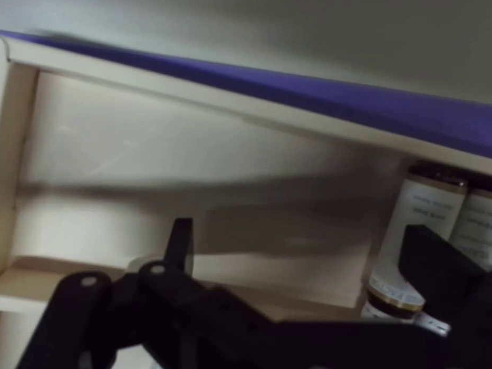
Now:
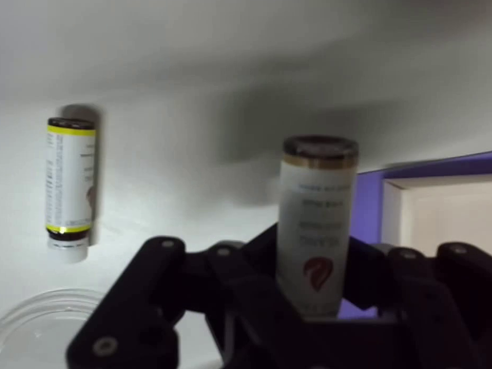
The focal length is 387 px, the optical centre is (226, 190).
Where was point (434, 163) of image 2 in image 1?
[121, 52]
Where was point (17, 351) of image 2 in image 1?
out of view
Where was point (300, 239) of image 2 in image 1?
moved
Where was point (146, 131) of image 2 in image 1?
out of view
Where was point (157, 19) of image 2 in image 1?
out of view
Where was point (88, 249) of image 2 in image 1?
out of view
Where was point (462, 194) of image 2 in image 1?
[156, 114]
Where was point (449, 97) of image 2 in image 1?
out of view
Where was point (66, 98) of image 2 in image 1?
out of view
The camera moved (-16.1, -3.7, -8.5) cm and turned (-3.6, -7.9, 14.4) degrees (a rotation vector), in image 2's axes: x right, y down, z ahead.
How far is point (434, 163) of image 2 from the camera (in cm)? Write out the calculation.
Match in image 1: (121, 52)
Lens distortion: small
Without the rotation = (121, 52) rotated by (3.6, 7.9, -14.4) degrees = (141, 53)
Parallax in x = 141 - 434 = -293 px
Pixels from centre = 141 - 226 = -85 px
Depth = (focal length * move right - pixels from centre * move ahead) / parallax = (387 * (-16.1) - (-85) * (-8.5)) / (-293) = (-6230.7 - 722.5) / (-293) = -6953.2 / (-293) = 23.7 cm
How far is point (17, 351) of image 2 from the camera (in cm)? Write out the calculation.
Match in image 1: out of view, so can't triangulate
Depth by eye: about 24.8 cm
